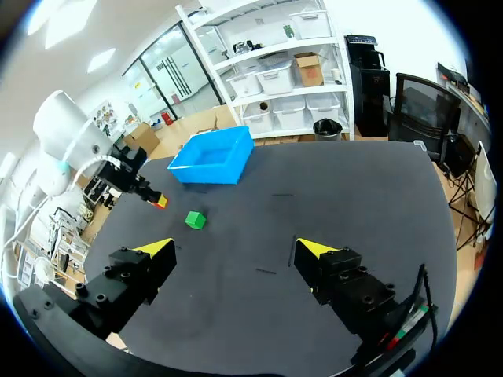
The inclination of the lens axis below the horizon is 45 deg.
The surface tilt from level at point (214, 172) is 88 deg.
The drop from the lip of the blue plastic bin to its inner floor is 6.8 centimeters.
